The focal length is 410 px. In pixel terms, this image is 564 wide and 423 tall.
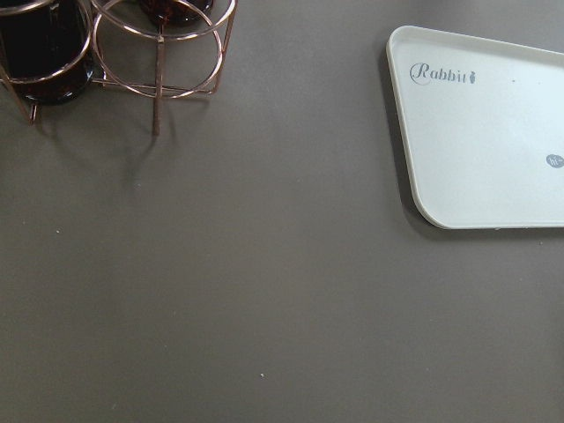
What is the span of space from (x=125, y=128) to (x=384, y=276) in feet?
0.81

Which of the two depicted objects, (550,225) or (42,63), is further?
(550,225)

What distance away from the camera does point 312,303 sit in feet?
1.07

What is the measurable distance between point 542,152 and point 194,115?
1.249 ft

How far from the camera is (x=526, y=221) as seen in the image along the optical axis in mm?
419

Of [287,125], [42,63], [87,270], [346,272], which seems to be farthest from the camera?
[287,125]

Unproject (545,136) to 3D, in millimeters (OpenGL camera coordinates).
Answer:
(300, 89, -466)

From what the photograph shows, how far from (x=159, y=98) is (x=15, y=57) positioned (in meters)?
0.09

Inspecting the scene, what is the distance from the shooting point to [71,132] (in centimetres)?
30.9

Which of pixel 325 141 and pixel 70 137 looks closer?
pixel 70 137

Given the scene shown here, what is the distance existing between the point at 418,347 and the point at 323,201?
146mm

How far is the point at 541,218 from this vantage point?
0.43 m

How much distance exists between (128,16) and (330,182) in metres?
0.23

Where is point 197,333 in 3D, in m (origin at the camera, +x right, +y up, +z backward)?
(-0.061, -0.086, -0.296)

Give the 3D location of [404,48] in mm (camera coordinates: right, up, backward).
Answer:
(129, 176, -436)

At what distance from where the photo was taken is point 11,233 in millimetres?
278

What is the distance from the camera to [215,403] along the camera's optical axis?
0.29 m

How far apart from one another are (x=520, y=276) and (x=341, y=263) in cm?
19.0

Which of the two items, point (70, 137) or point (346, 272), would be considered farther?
point (346, 272)

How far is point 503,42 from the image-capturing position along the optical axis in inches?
18.74

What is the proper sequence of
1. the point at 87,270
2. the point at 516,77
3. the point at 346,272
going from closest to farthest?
the point at 87,270 → the point at 346,272 → the point at 516,77

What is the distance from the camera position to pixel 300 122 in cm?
37.3

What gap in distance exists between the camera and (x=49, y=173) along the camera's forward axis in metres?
0.30
